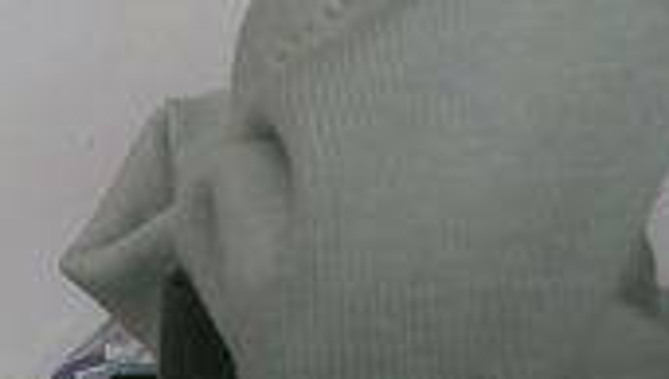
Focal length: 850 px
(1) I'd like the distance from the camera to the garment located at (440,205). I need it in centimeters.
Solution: 6.6 centimeters.
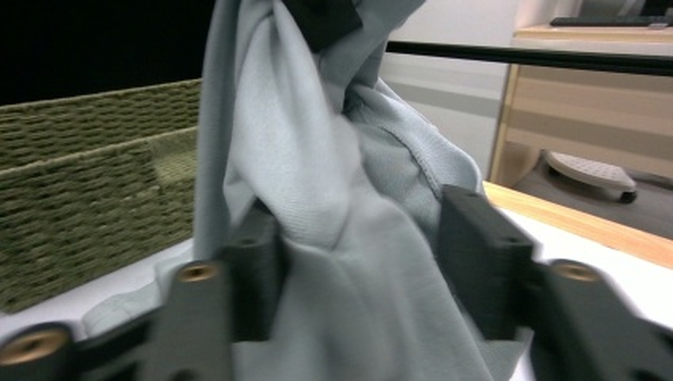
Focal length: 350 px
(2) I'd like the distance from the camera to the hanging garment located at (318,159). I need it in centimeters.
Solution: 9.4 centimeters.
